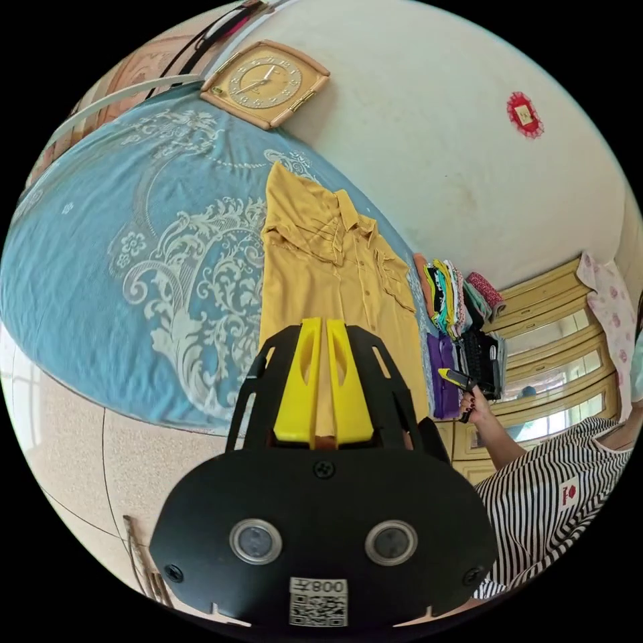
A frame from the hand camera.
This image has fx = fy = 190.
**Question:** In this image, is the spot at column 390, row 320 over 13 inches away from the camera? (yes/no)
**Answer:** Yes

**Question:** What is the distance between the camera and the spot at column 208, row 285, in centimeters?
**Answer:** Roughly 20.8 centimeters

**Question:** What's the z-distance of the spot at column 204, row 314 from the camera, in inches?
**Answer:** Roughly 7.7 inches

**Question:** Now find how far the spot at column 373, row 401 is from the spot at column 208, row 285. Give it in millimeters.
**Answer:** Roughly 229 millimeters

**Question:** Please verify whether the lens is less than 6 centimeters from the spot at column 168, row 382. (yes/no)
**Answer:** No

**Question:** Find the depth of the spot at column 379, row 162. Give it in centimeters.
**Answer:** Roughly 58.6 centimeters

